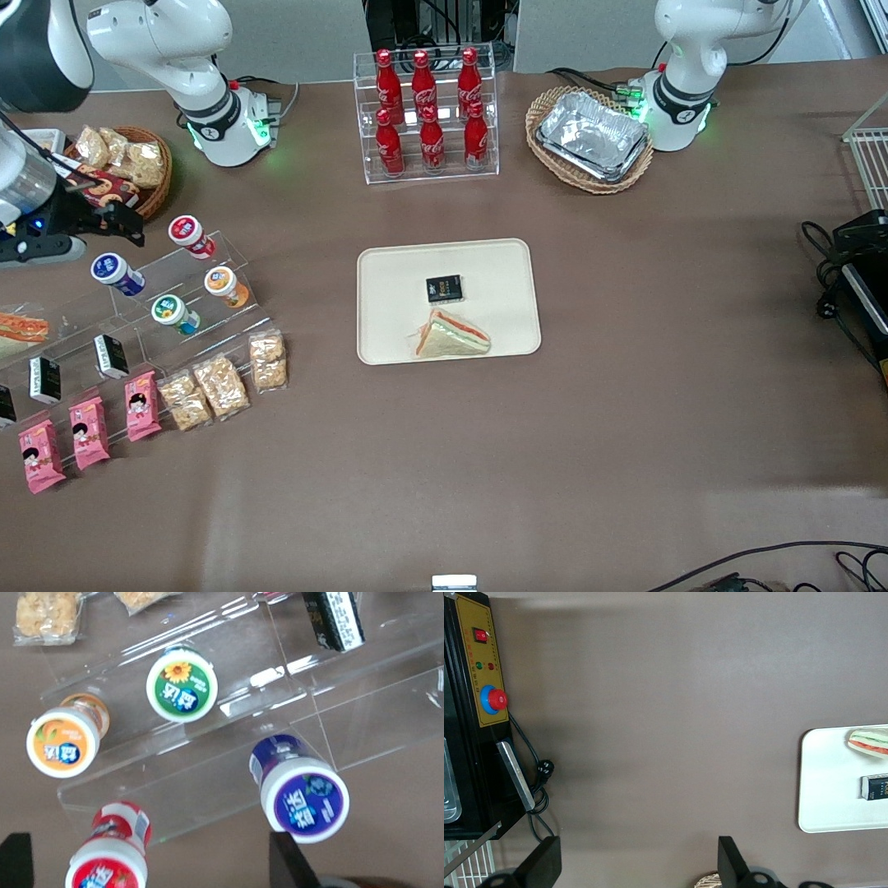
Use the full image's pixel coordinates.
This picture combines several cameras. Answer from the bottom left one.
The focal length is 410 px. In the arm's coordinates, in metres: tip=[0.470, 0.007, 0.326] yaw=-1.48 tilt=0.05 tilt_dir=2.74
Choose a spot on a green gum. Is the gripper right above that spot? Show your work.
Green gum: at (181, 684)
Where the gripper would land: (179, 693)
Error right in the image ≈ 0.007 m
Error up in the image ≈ 0.035 m
Image right, in the arm's axes = (cos(yaw), sin(yaw)) = (cos(-1.48), sin(-1.48)) = (0.091, -0.996)
Image up, in the arm's axes = (-sin(yaw), cos(yaw)) = (0.996, 0.091)
Move = error right * image right + error up * image up = 0.007 * (0.091, -0.996) + 0.035 * (0.996, 0.091) = (0.035, -0.004) m
Goal = tip + move = (0.470, 0.007) + (0.035, -0.004) = (0.505, 0.003) m
Length of the move = sqrt(0.035^2 + (-0.004)^2) = 0.035 m
Lined up (within 0.02 m)? 0.035 >= 0.02, so no
